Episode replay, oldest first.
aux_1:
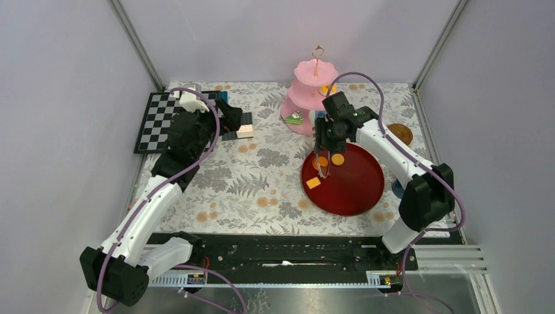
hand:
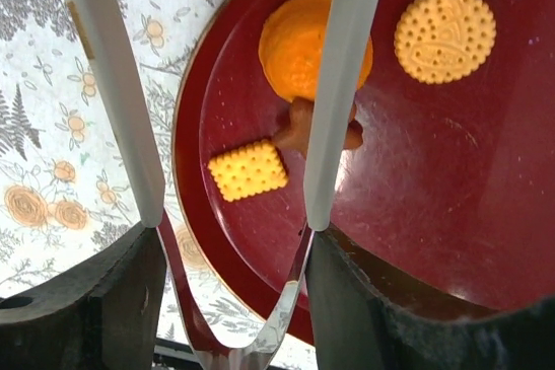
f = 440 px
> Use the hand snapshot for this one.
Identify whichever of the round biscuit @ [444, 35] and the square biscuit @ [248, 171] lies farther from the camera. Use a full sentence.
Of the pair the round biscuit @ [444, 35] and the square biscuit @ [248, 171], the one farther out is the square biscuit.
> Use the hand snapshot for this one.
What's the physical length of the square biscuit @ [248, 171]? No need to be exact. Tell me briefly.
Physically, the square biscuit @ [248, 171] is about 48 mm in length.
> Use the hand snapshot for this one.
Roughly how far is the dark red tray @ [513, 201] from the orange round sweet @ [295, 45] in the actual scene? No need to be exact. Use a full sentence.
The distance of the dark red tray @ [513, 201] from the orange round sweet @ [295, 45] is about 165 mm.
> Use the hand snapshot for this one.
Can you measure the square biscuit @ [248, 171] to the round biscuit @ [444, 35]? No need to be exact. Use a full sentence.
The round biscuit @ [444, 35] lies at a distance from the square biscuit @ [248, 171] of about 136 mm.
